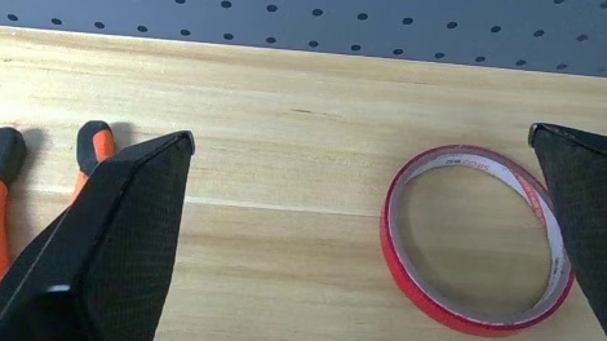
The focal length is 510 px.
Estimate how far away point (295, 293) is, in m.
0.21
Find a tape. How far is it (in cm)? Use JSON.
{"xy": [472, 322], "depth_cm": 20.2}
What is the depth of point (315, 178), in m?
0.25
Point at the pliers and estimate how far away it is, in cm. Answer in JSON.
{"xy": [0, 159], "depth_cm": 22.7}
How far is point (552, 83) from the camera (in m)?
0.30
